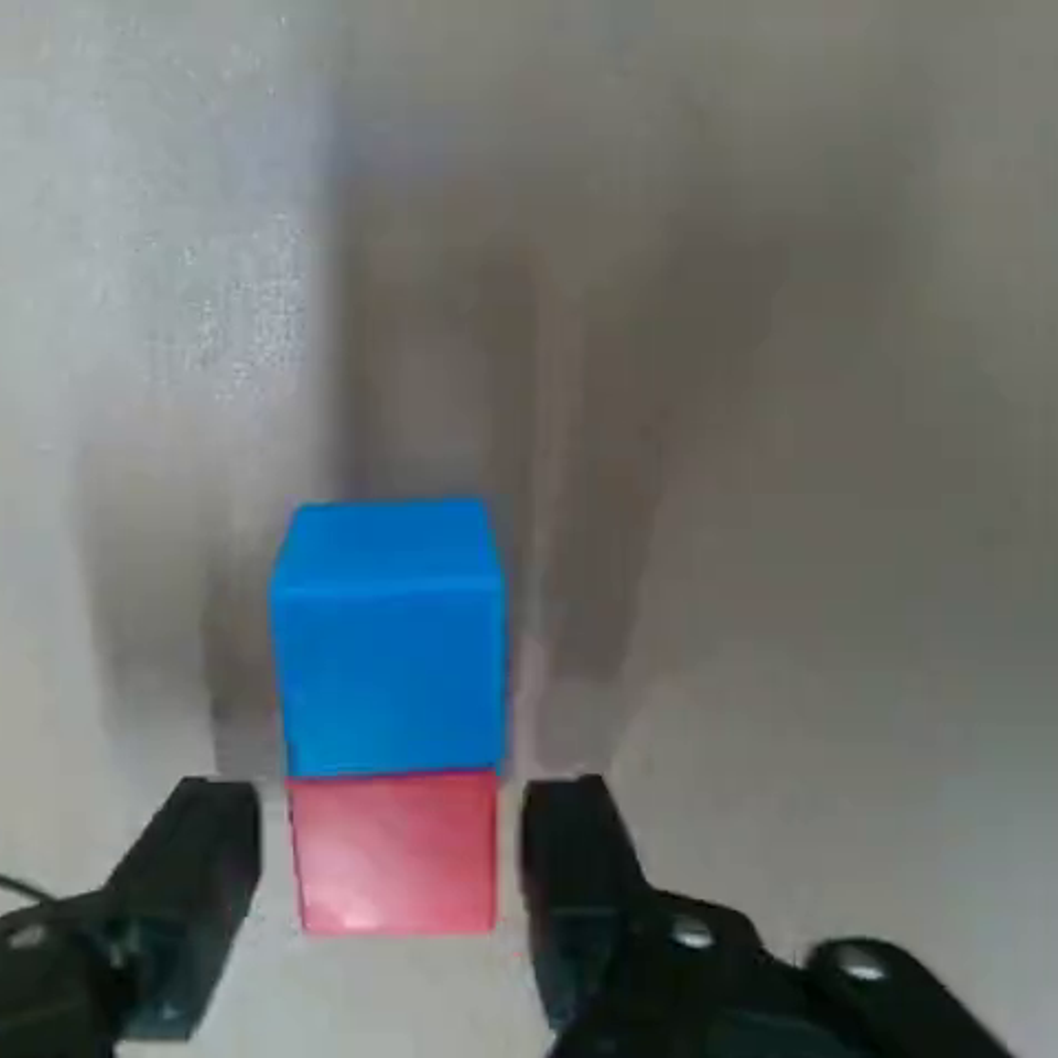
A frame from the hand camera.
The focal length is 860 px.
Toward the red magnetic block at column 393, row 849, does the blue magnetic block at column 389, row 635 need to move up or down in the image?
down
Does the red magnetic block at column 393, row 849 have a width larger than 5 cm? Write 1 for yes and 0 for no.
0
